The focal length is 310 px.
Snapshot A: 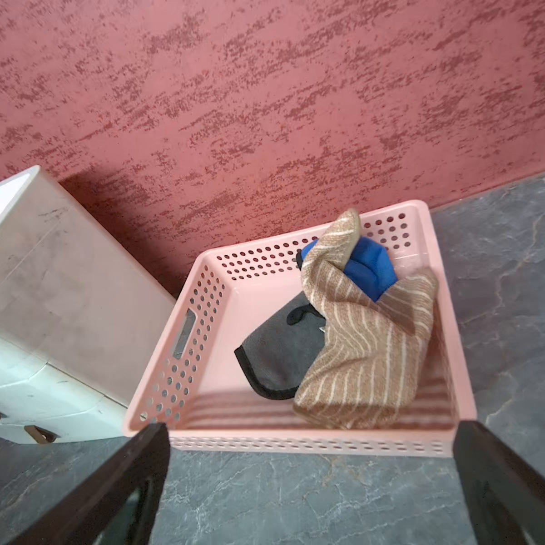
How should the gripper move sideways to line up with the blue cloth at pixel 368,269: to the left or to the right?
right
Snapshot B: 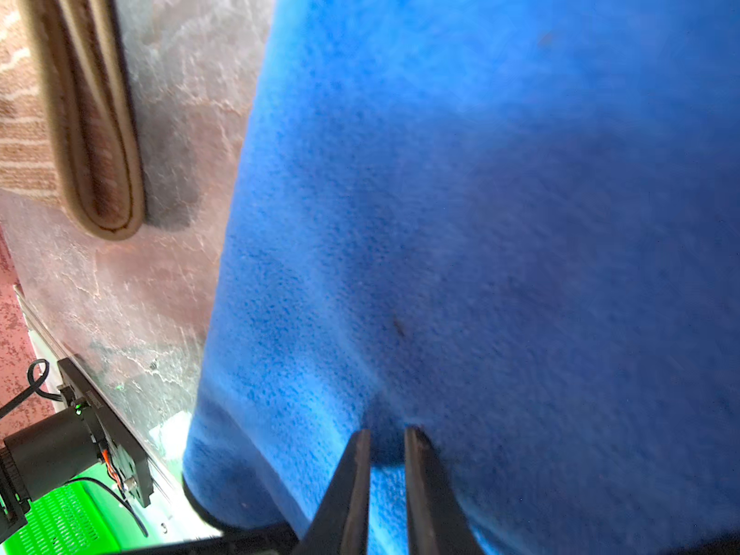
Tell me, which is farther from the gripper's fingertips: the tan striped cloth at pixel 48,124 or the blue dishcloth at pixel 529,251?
the tan striped cloth
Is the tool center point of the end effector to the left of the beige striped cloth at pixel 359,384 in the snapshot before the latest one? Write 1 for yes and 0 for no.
1
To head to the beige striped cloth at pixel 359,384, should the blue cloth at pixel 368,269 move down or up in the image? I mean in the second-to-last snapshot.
down
